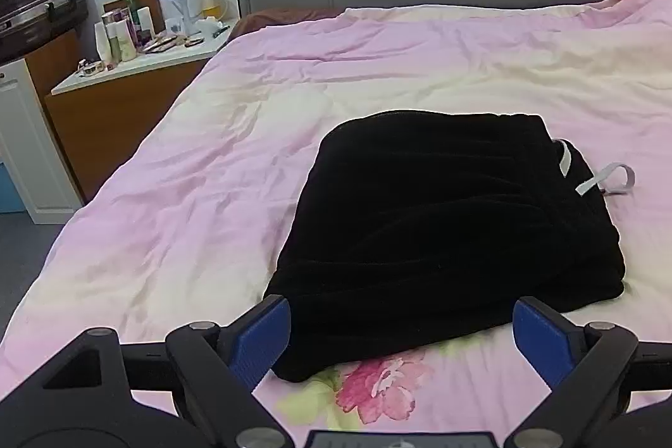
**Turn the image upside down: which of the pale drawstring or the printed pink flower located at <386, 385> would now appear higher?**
the printed pink flower

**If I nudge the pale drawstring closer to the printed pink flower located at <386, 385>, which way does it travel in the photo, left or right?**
left

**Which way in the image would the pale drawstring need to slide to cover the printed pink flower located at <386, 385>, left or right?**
left

